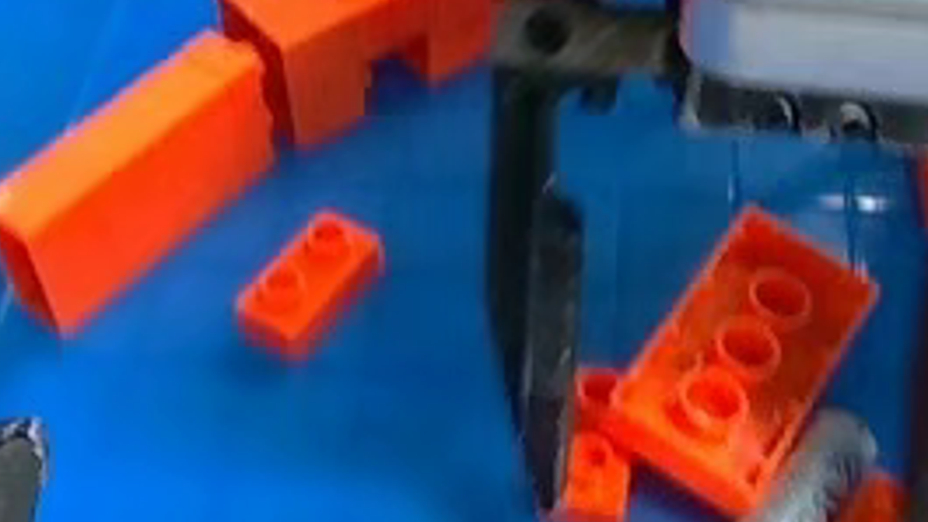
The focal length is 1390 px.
**Question:** If I tell someone standing where the camera is to look left of the hollow orange brick at pixel column 334, row 257 to find the long orange block at pixel column 716, row 397, is that correct advice?
**Answer:** No.

**Question:** For someone standing opposite the camera and facing it, is the hollow orange brick at pixel column 334, row 257 to their right or left of the long orange block at pixel column 716, row 397?
**Answer:** Right.

